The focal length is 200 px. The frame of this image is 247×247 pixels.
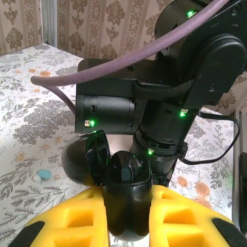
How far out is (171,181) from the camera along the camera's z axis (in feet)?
1.226

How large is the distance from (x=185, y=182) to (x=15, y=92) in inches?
17.29

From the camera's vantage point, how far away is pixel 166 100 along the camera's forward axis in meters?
0.186

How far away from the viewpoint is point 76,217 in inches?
2.70

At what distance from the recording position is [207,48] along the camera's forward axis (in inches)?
5.38

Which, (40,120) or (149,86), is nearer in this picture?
(149,86)

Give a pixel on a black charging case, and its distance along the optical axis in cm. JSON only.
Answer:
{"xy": [126, 190], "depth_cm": 7.1}

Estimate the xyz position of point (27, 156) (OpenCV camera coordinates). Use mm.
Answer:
(-169, 59, 354)

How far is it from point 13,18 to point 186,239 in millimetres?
777

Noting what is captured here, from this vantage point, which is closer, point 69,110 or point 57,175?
point 57,175

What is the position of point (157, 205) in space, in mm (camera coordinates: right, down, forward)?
(12, 29, 70)

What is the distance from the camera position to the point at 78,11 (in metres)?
0.691

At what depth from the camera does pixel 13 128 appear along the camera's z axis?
1.306 feet

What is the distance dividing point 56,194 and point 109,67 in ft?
0.815

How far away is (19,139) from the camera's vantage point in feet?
1.245

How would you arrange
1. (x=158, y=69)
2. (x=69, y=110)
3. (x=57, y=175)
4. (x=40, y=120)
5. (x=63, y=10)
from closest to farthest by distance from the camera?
1. (x=158, y=69)
2. (x=57, y=175)
3. (x=40, y=120)
4. (x=69, y=110)
5. (x=63, y=10)

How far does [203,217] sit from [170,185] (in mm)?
322

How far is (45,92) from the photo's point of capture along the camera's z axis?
50.8cm

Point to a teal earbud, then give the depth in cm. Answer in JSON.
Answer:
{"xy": [42, 176], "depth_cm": 31.9}
